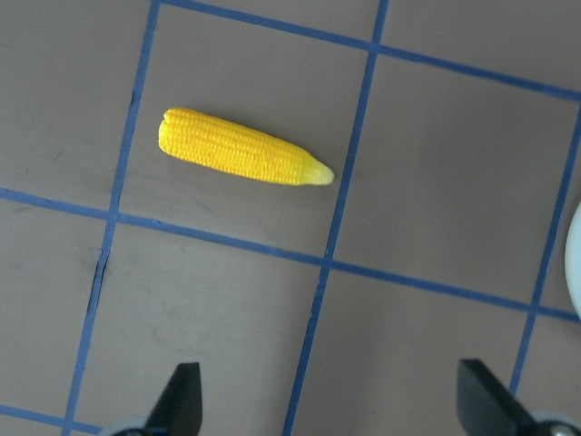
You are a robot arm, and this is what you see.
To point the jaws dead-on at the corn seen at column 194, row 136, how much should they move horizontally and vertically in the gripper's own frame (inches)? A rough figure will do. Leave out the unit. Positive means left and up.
(+4, +4)
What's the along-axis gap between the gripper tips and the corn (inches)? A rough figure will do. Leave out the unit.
11
